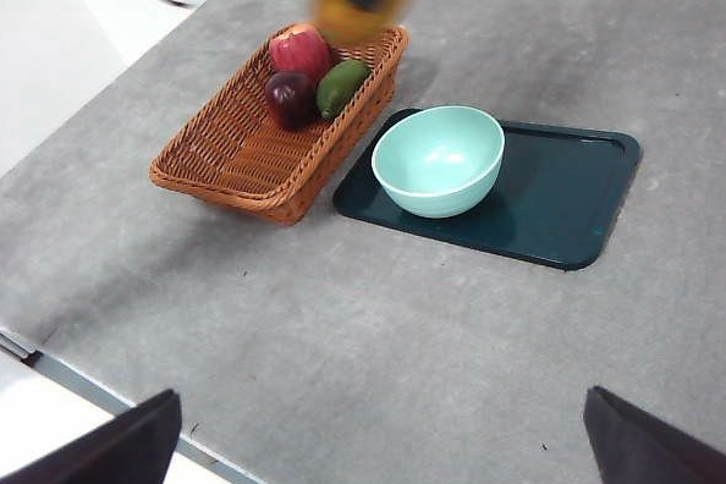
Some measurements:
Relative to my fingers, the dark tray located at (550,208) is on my right.
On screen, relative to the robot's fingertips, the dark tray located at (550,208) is higher.
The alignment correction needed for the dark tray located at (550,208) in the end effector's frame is 0.15 meters right and 0.05 meters down.
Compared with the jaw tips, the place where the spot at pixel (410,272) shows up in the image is higher.
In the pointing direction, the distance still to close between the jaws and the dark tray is 0.37 meters.
